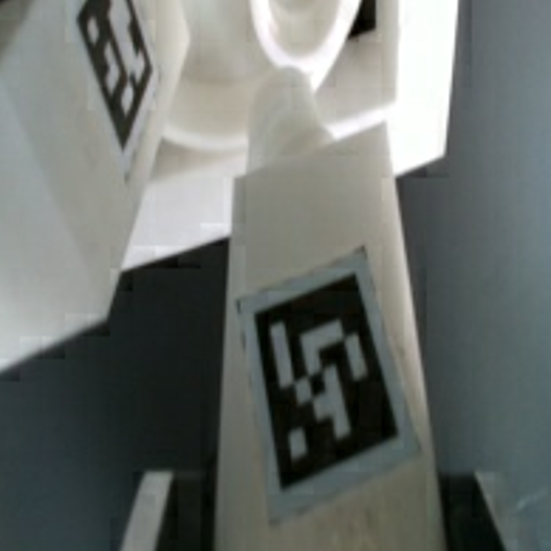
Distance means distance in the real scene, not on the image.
The vector from the point at (493, 199) to the point at (224, 227) has a length of 13.8 centimetres.
Ranking the point at (38, 538) and the point at (196, 224) by depth, the farther comes out as the point at (38, 538).
Of the point at (224, 227) and the point at (182, 332), nearest the camera position is the point at (224, 227).
Of the point at (493, 199) and the point at (196, 122), nearest the camera position is the point at (196, 122).
